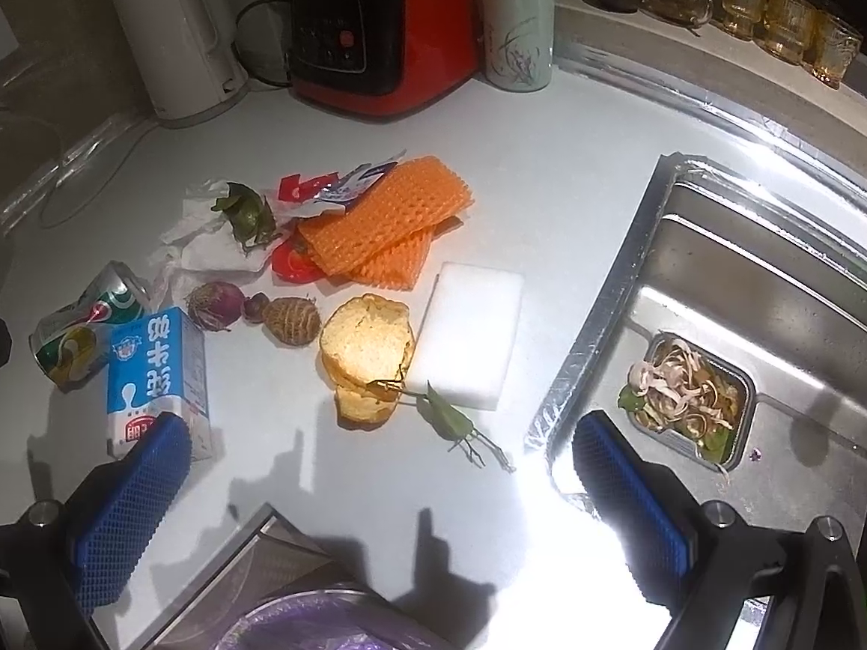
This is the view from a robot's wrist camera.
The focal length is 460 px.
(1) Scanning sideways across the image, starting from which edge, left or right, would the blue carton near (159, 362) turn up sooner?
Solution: Left.
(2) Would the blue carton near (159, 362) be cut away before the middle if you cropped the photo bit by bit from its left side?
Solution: Yes.
